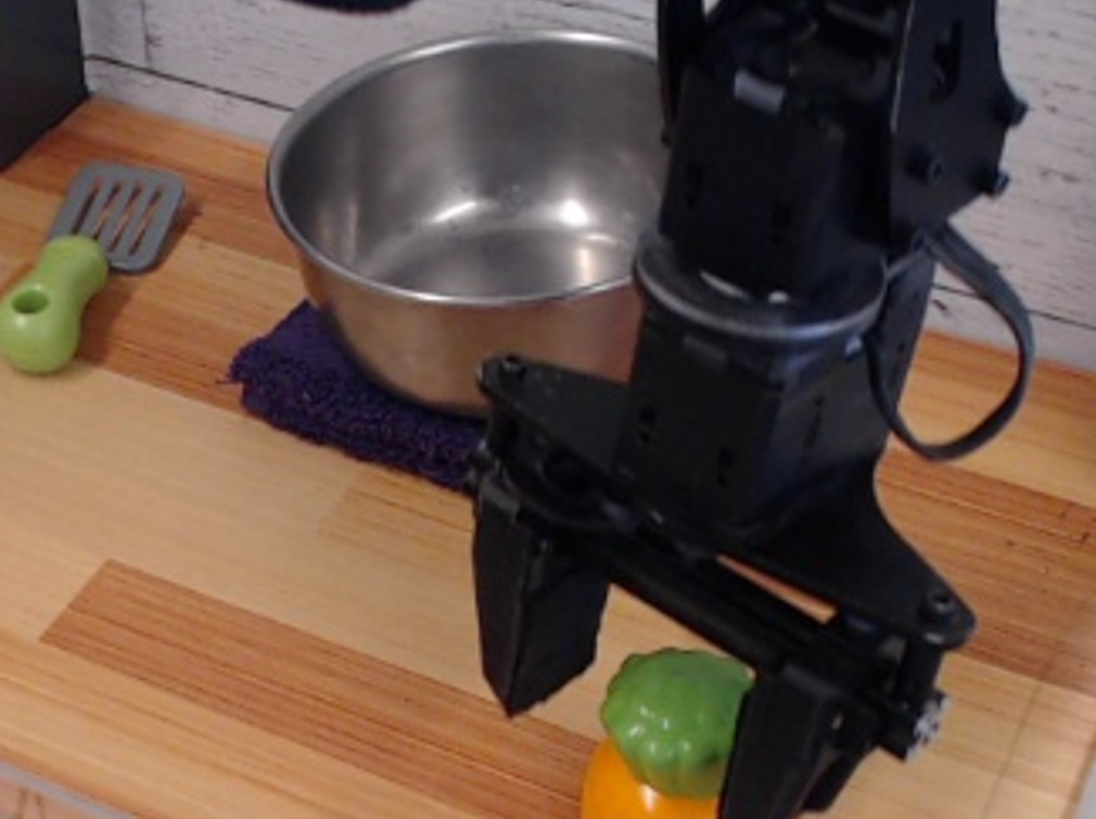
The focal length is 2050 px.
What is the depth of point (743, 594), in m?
0.363
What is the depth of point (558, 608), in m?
0.397
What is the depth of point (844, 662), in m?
0.344
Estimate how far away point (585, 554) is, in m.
0.382
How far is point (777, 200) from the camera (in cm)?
30.8
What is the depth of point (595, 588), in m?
0.404
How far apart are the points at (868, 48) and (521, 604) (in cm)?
12.2
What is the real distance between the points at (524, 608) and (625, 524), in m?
0.026
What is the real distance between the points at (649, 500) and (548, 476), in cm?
3.1
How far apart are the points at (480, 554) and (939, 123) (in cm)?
12.3
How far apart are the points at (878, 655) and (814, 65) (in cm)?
9.9
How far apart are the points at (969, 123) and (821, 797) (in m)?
0.131
